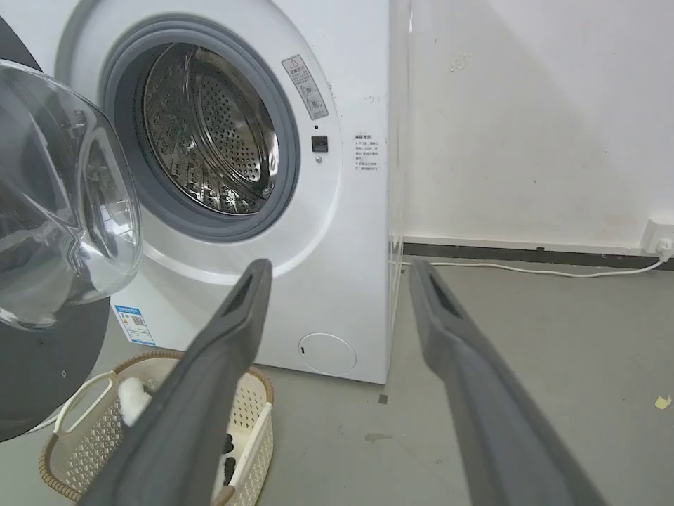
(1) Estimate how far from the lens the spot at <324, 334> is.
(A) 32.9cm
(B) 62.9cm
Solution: B
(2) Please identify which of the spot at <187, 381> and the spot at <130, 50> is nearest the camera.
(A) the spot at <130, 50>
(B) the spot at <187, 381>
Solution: B
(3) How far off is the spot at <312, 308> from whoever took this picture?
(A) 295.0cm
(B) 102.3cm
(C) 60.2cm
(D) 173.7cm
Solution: C
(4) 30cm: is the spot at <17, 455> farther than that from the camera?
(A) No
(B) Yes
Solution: B
